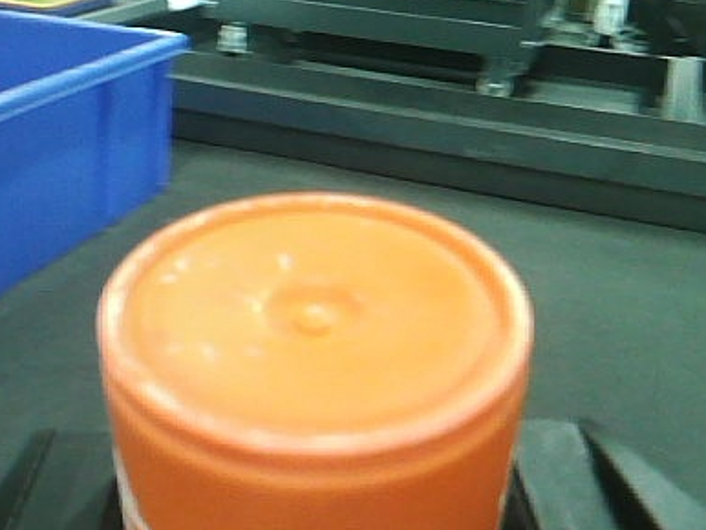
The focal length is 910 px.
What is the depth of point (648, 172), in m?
0.94
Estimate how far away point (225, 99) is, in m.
1.10
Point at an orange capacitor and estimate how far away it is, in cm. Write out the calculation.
Location: (315, 351)
Edges: (116, 449), (511, 449)
Span in the image = 511 - 116 = 395 px
Real span ≈ 4.0 cm
Distance = focal length * real span / span in the image = 910 * 4.0 / 395 = 9.2 cm
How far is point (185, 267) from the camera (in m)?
0.10
